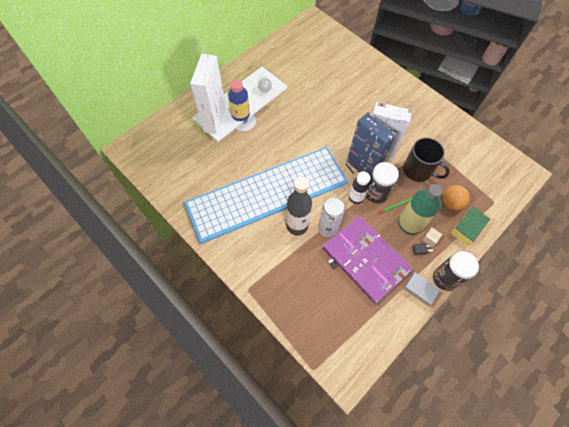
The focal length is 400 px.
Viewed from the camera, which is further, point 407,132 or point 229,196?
point 407,132

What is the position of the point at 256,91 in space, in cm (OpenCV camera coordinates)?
(-8.0, -34.7, 114.5)

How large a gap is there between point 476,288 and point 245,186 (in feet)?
3.96

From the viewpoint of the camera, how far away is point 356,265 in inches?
39.39

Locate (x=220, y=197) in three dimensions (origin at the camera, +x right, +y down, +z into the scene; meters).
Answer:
(-0.173, -0.044, 1.085)

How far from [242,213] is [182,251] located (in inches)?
32.64

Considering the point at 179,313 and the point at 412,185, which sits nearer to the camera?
the point at 179,313

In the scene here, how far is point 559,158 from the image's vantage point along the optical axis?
2032 millimetres

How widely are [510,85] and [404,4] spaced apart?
0.92 m

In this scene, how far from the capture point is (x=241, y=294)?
992 millimetres

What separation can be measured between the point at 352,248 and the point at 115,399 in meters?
1.16

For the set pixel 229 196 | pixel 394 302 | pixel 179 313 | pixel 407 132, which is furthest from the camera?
pixel 407 132

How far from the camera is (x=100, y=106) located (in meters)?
1.06

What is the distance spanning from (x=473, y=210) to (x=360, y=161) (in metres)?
0.32

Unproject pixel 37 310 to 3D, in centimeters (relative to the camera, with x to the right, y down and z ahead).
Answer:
(-102.7, 40.2, 168.6)

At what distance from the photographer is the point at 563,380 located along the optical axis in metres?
1.59

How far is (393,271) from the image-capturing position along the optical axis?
3.264ft

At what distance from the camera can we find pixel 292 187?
110.0 cm

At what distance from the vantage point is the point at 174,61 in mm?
1141

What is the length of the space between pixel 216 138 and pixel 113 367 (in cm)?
108.1

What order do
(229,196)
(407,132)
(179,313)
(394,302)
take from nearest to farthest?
(179,313) < (394,302) < (229,196) < (407,132)

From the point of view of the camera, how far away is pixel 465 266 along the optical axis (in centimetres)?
90.2
